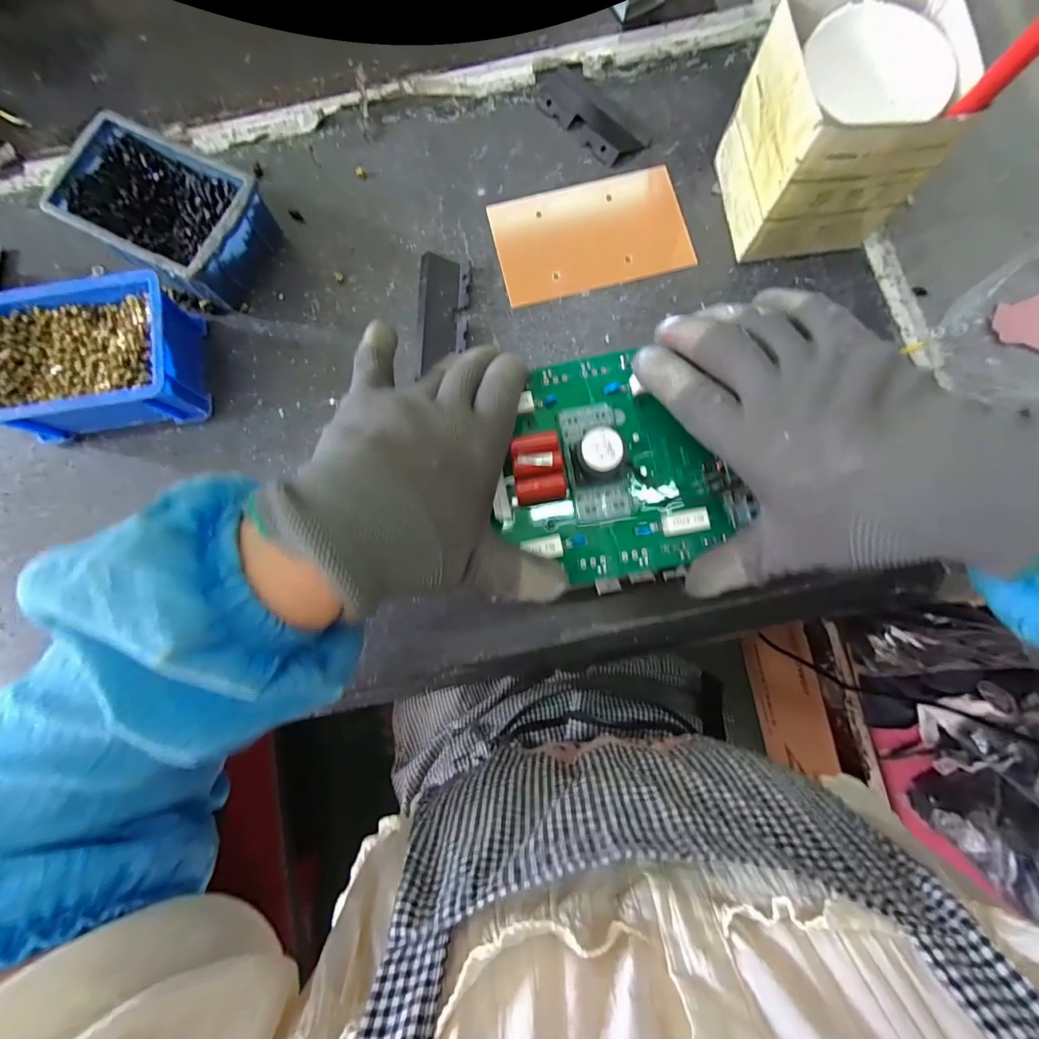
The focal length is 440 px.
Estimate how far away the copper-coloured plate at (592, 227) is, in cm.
37.6
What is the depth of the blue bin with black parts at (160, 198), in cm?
35.1
